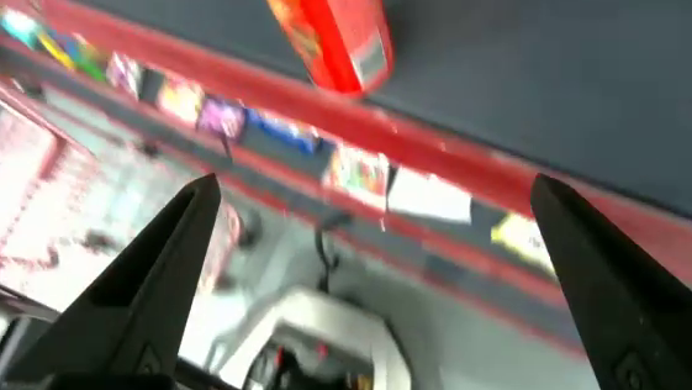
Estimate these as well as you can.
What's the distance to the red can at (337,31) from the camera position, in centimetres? roughly 22.5 centimetres
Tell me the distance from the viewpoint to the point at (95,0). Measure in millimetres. roughly 417 millimetres
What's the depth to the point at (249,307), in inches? roughly 51.9 inches
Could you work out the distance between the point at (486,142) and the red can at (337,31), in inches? roughly 4.7 inches
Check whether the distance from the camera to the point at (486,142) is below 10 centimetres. no
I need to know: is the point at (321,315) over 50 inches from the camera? no
